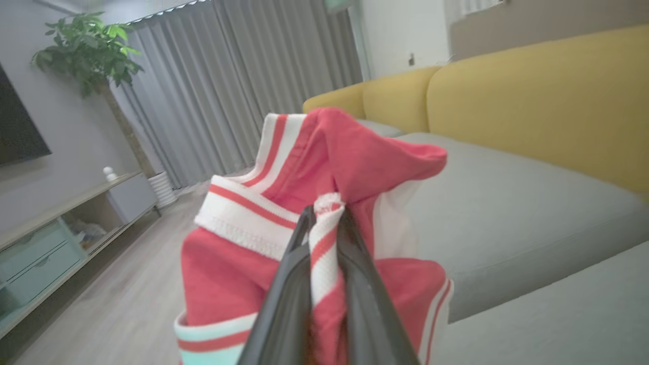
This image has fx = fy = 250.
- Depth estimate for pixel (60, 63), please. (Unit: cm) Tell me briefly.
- About 197 cm from the camera.
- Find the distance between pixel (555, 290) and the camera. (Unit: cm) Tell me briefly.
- Its depth is about 36 cm.
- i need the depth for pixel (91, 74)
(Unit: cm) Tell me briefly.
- The camera is 218 cm from pixel (91, 74).
